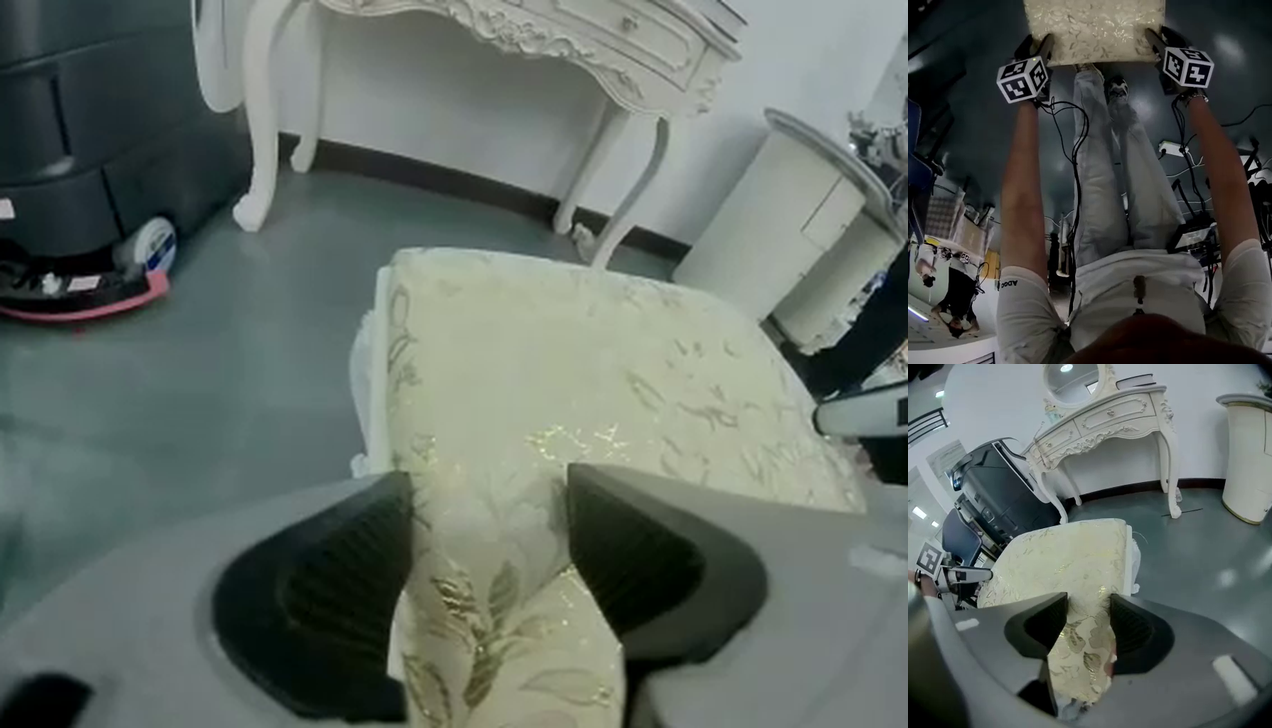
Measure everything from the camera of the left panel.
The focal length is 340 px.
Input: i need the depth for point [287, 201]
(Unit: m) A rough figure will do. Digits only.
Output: 0.83
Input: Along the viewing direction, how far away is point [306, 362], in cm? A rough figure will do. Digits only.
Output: 58
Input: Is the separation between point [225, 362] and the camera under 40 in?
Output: Yes
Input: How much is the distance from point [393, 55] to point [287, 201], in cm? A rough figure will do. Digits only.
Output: 52
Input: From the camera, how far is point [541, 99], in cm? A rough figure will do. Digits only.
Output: 83
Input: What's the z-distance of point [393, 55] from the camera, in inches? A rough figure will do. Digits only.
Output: 28
